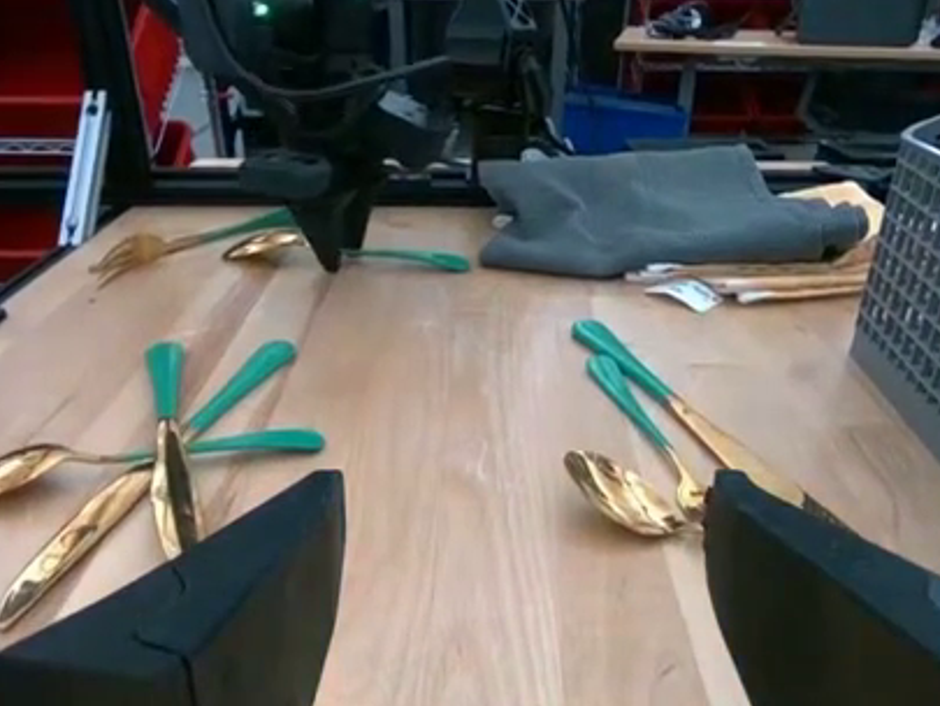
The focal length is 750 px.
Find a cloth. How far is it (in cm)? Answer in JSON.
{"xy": [613, 214], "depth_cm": 60.8}
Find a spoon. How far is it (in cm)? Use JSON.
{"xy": [272, 240], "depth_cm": 62.9}
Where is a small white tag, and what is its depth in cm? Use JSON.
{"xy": [690, 293], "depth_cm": 52.2}
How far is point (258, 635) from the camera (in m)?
0.069
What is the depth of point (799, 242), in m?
0.538
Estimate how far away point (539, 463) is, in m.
0.365
